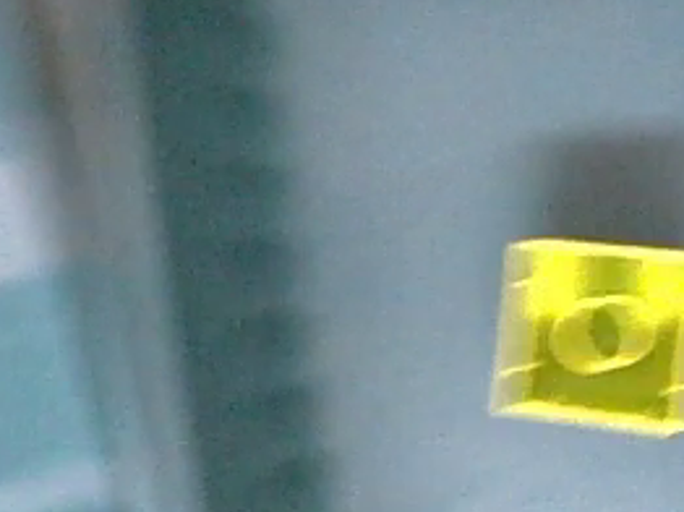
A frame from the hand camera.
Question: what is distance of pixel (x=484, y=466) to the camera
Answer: 0.215 meters

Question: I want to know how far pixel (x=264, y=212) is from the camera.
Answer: 0.218 meters

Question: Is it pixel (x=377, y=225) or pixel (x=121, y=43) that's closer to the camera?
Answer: pixel (x=121, y=43)

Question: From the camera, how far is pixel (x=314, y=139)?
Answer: 0.221 meters

